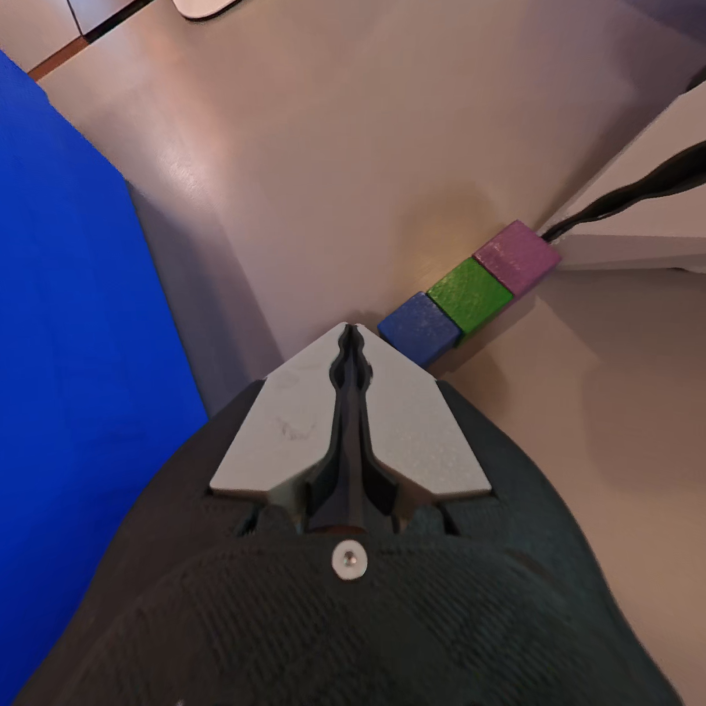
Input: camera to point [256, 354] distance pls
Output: 16.4 cm.
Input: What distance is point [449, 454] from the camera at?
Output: 7.2 cm.
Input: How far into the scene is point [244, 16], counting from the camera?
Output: 22.7 cm.
